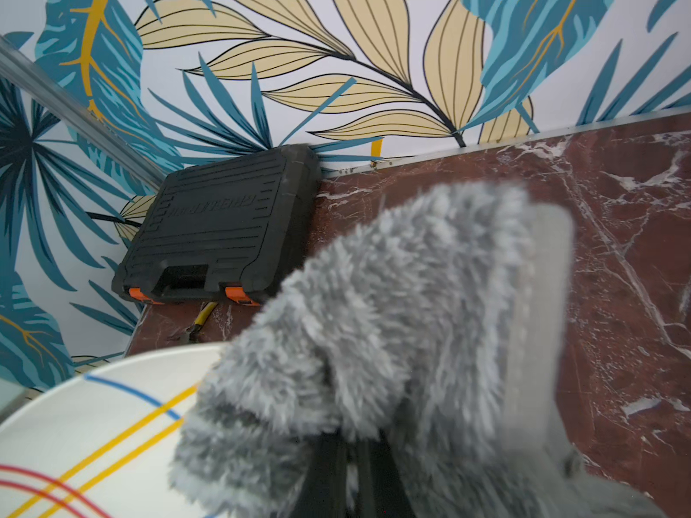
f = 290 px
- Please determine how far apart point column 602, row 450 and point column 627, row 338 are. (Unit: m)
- Approx. 0.108 metres
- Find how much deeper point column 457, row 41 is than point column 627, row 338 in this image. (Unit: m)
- Approx. 0.081 metres
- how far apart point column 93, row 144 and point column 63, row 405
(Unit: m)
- Approx. 0.688 metres
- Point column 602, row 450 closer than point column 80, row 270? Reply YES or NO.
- YES
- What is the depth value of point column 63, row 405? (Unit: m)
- Approx. 0.102 metres
